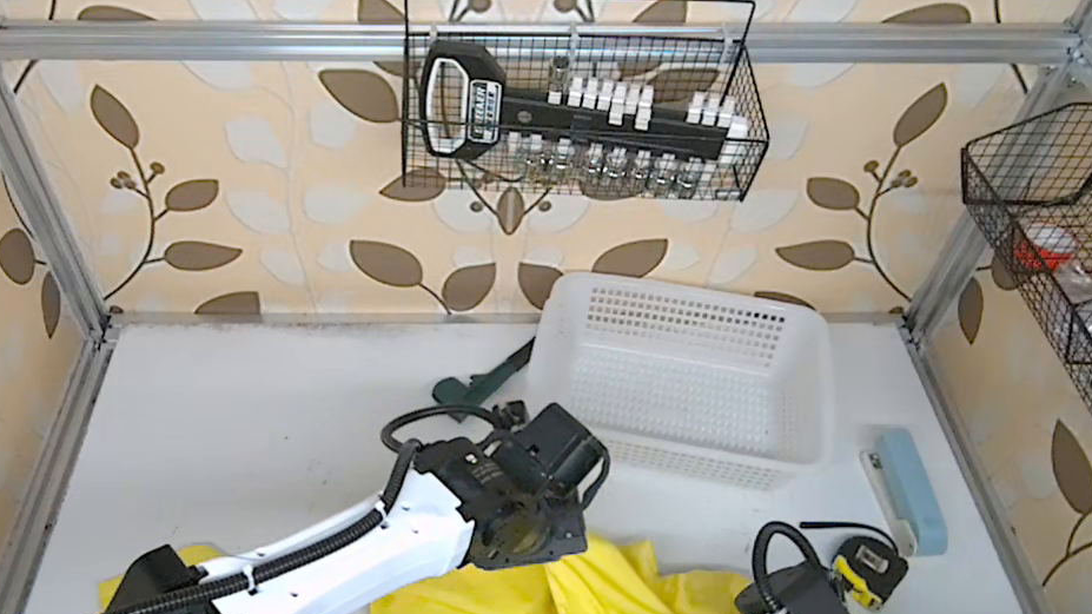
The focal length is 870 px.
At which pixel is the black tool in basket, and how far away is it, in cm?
(468, 101), 86.2 cm
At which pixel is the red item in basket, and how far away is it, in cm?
(1039, 249), 82.6 cm
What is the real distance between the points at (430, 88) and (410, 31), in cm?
10.4
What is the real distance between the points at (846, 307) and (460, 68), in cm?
72.1
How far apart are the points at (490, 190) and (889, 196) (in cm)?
50.7
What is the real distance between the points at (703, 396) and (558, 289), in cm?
23.7
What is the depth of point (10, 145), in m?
1.025
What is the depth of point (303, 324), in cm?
124.0
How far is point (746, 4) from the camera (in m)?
0.886
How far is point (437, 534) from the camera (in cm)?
56.2
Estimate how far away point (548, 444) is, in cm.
65.2
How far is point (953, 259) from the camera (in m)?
1.167
